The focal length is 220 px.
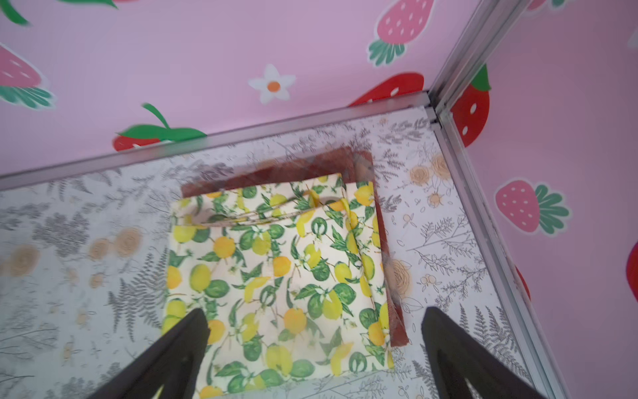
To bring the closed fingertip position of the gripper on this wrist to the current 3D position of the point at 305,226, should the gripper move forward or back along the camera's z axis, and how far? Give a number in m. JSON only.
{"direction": "forward", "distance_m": 0.159}

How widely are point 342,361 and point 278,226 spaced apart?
0.143 metres

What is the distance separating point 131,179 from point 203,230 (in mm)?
198

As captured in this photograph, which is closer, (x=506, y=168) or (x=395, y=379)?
(x=395, y=379)

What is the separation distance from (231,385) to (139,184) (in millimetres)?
291

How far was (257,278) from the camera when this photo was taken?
0.808ft

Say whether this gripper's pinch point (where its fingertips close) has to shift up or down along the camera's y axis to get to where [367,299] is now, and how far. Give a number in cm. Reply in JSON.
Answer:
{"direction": "down", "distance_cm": 5.1}

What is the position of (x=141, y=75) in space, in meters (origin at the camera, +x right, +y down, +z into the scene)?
(-0.207, -0.132, 0.267)

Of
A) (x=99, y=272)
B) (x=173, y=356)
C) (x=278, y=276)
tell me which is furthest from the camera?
(x=99, y=272)

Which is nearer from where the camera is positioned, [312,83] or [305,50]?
[305,50]

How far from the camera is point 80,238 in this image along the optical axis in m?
0.318

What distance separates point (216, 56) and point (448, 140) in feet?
1.165

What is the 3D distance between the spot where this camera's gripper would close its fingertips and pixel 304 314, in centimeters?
15.5

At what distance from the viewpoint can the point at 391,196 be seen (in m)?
0.317

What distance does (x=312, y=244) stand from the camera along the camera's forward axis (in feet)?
0.820

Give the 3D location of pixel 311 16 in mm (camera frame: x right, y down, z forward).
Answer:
(-4, -181, 244)

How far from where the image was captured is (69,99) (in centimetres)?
27.6

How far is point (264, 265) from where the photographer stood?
25.0 centimetres

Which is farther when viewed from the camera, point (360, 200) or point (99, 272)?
point (99, 272)

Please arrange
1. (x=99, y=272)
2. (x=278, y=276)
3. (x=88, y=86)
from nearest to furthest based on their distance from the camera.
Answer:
(x=278, y=276)
(x=88, y=86)
(x=99, y=272)

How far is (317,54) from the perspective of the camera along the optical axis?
0.286m

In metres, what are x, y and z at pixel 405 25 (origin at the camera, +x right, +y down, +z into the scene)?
(0.111, -0.193, 0.274)

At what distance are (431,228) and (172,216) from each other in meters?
0.331

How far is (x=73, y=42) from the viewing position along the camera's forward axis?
223 mm

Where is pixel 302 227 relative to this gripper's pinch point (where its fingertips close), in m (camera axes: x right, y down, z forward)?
(-0.013, -0.015, 0.160)

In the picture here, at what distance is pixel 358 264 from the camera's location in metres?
0.239

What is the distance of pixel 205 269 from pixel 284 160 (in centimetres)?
17.4
